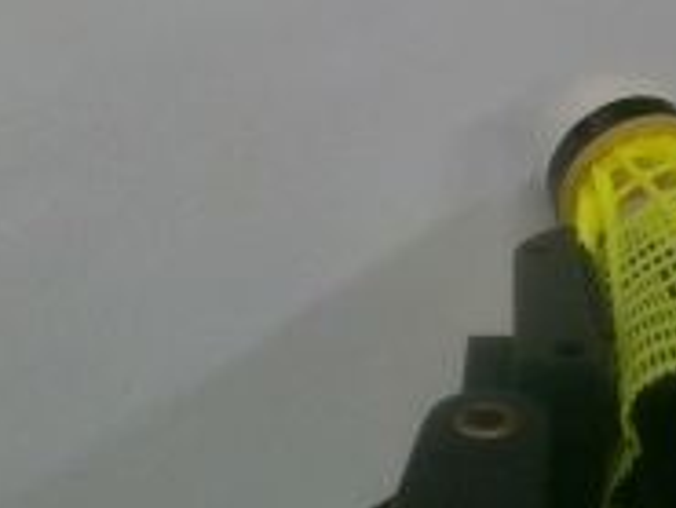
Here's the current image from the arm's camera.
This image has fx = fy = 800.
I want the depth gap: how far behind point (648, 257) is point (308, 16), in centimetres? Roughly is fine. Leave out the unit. 7
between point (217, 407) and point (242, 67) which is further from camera point (242, 67)
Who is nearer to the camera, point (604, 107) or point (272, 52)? point (604, 107)
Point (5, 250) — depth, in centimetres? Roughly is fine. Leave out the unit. 13
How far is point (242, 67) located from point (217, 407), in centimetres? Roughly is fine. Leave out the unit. 6
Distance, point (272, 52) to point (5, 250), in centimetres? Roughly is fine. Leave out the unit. 6
